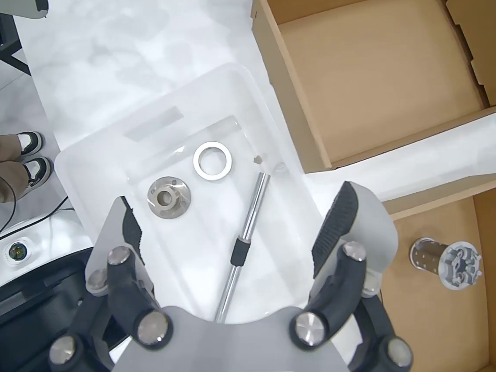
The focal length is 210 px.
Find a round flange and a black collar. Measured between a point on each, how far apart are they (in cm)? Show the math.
Round flange: pixel (181, 196), depth: about 26.8 cm
Black collar: pixel (240, 252), depth: about 26.4 cm
Gap across the image: about 10.4 cm
Depth gap = 26.8 - 26.4 = 0.4 cm
Straight-line distance = sqrt(gap across the image^2 + depth gap^2) = sqrt(10.4^2 + 0.4^2) = 10.4 cm
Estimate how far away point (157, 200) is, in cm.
25.8
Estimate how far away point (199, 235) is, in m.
0.28
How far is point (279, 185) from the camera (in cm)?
27.8
